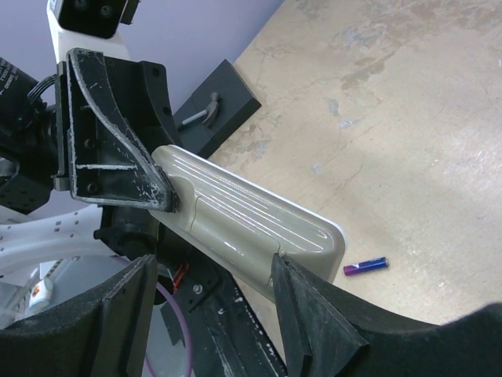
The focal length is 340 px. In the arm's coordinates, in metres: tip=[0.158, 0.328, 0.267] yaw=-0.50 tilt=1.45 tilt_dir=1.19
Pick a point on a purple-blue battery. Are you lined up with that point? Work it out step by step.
Purple-blue battery: at (376, 263)
Going straight down, the gripper lands at: (248, 269)
Error right in the picture ~ -0.003 m
Error up in the picture ~ 0.069 m
Picture right, in the arm's axes = (cos(yaw), sin(yaw)) = (cos(-0.50), sin(-0.50)) = (0.878, -0.479)
Picture up, in the arm's axes = (-sin(yaw), cos(yaw)) = (0.479, 0.878)
Move = error right * picture right + error up * picture up = -0.003 * (0.878, -0.479) + 0.069 * (0.479, 0.878) = (0.030, 0.062) m
Target = tip + move = (0.158, 0.328) + (0.030, 0.062) = (0.188, 0.390) m
Distance to move = sqrt(0.030**2 + 0.062**2) = 0.069 m
Lined up (within 0.02 m)? 0.069 >= 0.02, so no
